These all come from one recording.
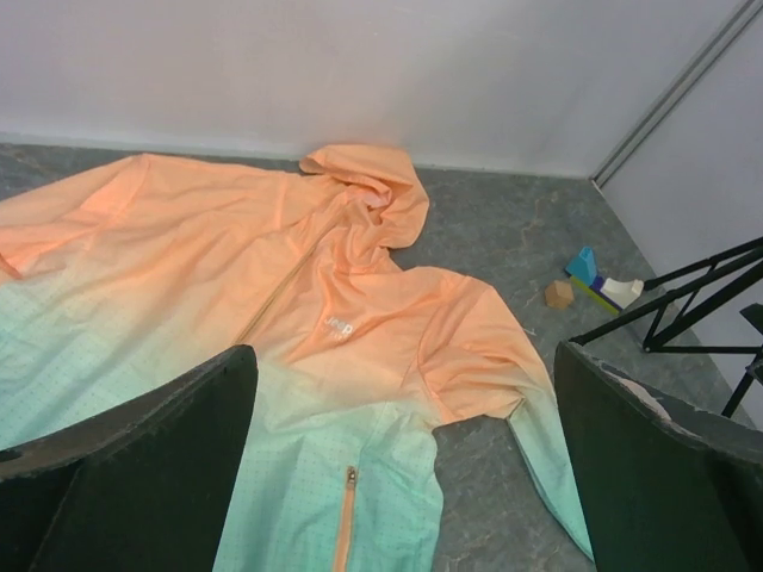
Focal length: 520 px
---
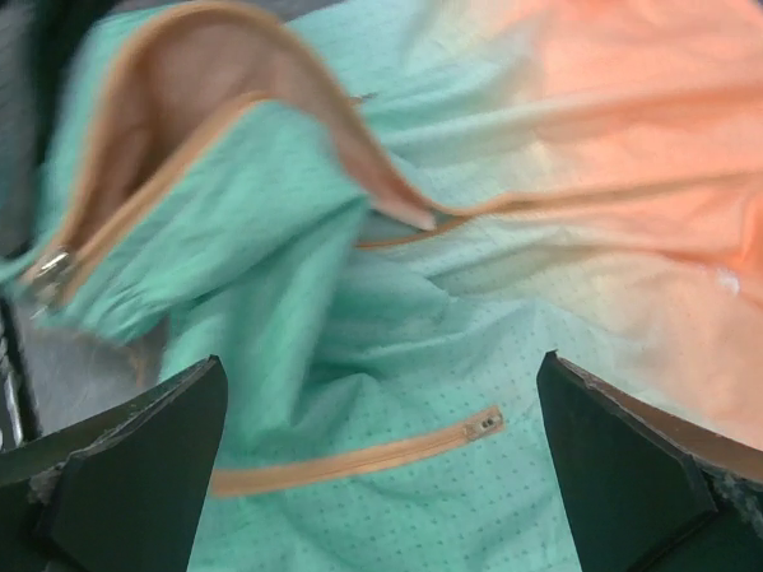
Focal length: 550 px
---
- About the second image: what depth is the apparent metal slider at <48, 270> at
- 0.184 metres.
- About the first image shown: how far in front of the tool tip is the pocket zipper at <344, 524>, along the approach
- 0.056 metres.
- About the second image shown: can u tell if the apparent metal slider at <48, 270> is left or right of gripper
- Left.
